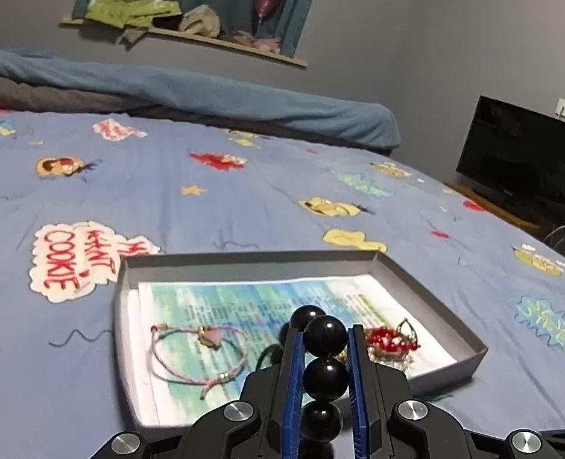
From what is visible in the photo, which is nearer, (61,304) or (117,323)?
(117,323)

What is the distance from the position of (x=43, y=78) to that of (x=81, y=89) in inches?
5.26

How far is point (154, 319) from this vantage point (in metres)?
0.301

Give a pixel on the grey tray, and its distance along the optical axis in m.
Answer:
(267,262), 0.385 m

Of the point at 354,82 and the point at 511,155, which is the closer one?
the point at 511,155

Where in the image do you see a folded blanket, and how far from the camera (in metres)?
(183, 91), 1.093 metres

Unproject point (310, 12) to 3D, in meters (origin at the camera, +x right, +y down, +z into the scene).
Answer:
(0.143, -1.443, 2.175)

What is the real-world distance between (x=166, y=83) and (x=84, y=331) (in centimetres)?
98.9

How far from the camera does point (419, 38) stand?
2281 mm

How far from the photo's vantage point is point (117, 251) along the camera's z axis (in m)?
0.379

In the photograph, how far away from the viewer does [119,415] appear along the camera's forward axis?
0.665 ft

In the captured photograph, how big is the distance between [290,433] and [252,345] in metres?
0.235

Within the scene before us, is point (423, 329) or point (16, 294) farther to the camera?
point (423, 329)

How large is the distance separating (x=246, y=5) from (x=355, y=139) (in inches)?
77.39

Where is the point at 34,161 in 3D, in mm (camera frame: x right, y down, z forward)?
(-449, -125, 551)

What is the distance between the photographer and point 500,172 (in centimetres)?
155.3

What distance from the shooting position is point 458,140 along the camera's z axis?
1.983 meters

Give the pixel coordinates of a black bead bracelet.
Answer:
(325, 376)

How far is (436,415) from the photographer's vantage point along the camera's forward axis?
0.230 feet

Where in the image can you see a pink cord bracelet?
[199, 351]

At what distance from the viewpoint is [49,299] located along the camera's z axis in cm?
27.8
